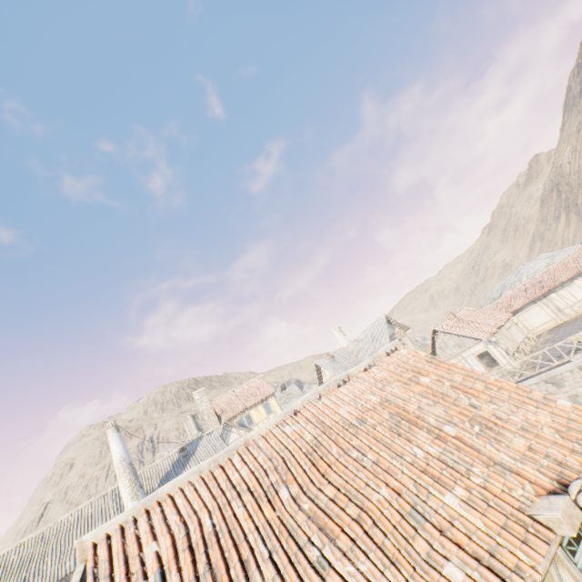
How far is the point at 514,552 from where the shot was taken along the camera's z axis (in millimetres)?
3543

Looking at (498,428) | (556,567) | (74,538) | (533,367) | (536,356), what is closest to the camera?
(556,567)

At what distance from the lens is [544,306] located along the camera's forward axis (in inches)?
1089

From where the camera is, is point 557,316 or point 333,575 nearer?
point 333,575

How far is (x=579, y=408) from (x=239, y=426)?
1212 inches

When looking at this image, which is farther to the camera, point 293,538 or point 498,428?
point 498,428

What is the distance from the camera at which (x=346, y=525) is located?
13.5 feet

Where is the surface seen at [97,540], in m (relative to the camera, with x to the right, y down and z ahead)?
(-2.99, 3.86, 4.50)

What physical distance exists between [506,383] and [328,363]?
2754 centimetres

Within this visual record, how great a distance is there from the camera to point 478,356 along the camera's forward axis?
29594 millimetres

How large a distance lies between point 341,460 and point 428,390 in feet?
8.43

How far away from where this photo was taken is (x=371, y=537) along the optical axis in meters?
3.91

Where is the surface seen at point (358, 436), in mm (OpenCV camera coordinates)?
(1298, 2778, 5574)

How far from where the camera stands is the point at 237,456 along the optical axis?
18.2ft

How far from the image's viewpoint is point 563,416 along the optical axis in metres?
5.18

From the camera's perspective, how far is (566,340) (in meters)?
17.3

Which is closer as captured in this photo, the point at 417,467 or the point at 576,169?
the point at 417,467

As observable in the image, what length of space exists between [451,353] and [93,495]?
330 feet

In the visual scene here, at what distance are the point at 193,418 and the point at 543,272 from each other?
68.4m

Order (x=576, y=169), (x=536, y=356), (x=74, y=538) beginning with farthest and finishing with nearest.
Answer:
(x=576, y=169), (x=536, y=356), (x=74, y=538)

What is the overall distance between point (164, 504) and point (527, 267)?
172 feet

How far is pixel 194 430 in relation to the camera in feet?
215

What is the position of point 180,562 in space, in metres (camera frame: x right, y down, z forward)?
(-1.53, 3.77, 4.04)
